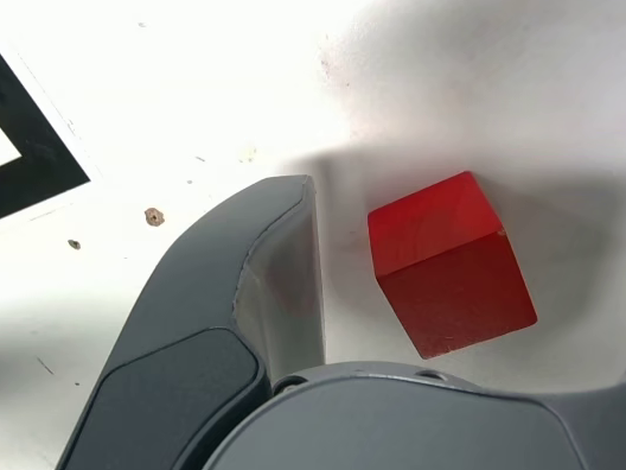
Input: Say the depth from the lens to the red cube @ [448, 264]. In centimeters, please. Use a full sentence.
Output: The camera is separated from the red cube @ [448, 264] by 13.7 cm.
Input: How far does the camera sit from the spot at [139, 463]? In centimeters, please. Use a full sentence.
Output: The estimated depth of the spot at [139, 463] from the camera is 6.1 cm.
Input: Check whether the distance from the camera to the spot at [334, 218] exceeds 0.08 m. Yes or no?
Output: yes
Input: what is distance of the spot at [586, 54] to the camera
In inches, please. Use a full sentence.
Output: The spot at [586, 54] appears at a camera distance of 5.5 in.
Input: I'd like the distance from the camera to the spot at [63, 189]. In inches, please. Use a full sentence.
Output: The camera sees the spot at [63, 189] at a depth of 6.8 in.
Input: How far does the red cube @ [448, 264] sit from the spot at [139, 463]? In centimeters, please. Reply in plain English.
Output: Straight-line distance, the spot at [139, 463] to the red cube @ [448, 264]: 10.1 cm.
